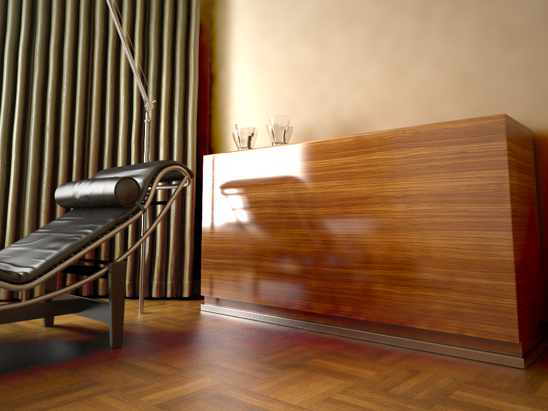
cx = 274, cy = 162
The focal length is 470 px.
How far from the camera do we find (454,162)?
184 centimetres

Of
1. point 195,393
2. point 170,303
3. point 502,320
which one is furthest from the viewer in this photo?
point 170,303

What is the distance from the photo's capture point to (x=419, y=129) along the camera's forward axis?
194cm

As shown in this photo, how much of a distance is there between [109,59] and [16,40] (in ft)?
2.10

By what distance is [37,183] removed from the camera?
3118mm

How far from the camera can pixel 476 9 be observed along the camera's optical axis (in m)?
2.28

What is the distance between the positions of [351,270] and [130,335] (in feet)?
3.38

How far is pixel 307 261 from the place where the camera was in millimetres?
2245

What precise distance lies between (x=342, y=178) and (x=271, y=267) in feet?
1.98

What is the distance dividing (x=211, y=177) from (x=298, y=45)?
3.31 feet

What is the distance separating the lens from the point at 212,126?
3454 millimetres

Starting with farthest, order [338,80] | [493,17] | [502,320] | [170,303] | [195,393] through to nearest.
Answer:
[170,303] > [338,80] > [493,17] > [502,320] > [195,393]

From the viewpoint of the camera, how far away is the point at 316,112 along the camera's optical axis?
9.33ft

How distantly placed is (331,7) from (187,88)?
1.17m

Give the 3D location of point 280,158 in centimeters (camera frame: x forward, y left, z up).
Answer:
(242, -3, 2)

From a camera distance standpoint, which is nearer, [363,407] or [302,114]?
[363,407]

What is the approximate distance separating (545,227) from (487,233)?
0.45 meters

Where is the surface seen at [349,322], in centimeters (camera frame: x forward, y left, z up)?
(210, -34, -71)

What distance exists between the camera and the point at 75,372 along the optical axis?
1.60 meters

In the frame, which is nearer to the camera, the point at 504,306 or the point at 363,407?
the point at 363,407

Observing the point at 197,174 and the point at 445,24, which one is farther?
the point at 197,174

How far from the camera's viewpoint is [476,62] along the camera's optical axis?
7.39 ft

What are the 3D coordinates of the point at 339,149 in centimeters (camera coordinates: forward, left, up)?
(219, -30, 6)
